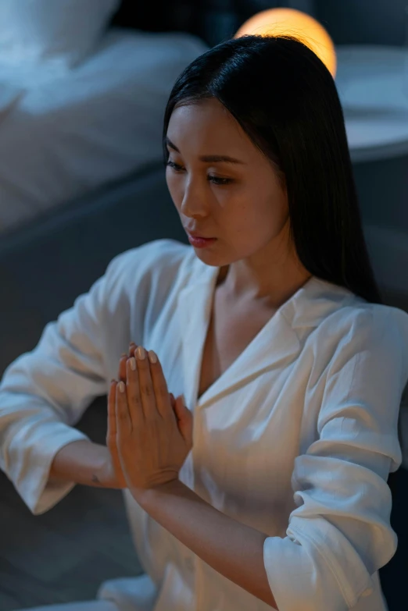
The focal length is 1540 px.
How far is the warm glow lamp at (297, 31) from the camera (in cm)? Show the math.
Opposite edges: (238, 30), (336, 71)
Real size ~ 19.8 cm
Size in the image = sqrt((336 - 238)**2 + (71 - 30)**2) = 106 px
Depth = focal length * real size / size in the image = 1540 * 19.8 / 106 = 287.7 cm
